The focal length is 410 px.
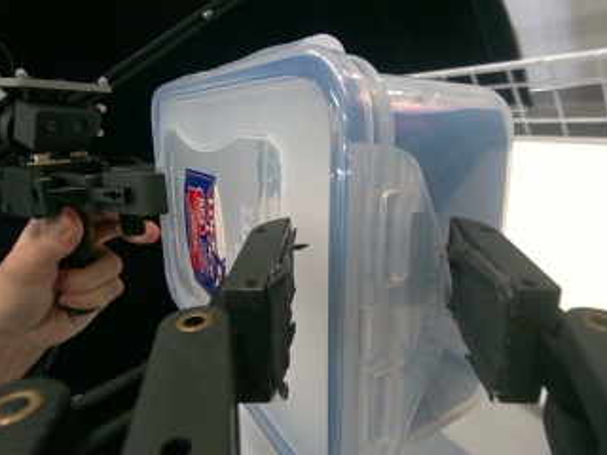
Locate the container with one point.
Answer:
(313, 190)

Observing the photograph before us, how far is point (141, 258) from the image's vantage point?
1.189 m

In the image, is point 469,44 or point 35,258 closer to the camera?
point 35,258

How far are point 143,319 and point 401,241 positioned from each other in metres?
1.294

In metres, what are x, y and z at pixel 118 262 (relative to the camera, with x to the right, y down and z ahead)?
(-0.139, 0.027, 0.323)

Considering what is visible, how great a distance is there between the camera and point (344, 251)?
85 mm

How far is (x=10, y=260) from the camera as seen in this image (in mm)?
284

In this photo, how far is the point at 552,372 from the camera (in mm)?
65

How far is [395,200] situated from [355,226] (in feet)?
0.036

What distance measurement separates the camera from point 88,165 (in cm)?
29.4

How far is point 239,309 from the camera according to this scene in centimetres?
7.1

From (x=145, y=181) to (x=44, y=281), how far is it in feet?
0.403

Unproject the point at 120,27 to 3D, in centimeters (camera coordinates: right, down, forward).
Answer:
(-43.7, -48.1, 102.0)

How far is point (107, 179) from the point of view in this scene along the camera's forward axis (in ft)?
0.810

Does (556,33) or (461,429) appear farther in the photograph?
(556,33)

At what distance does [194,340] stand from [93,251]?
287mm

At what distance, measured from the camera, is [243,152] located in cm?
16.6

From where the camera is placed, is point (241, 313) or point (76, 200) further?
point (76, 200)
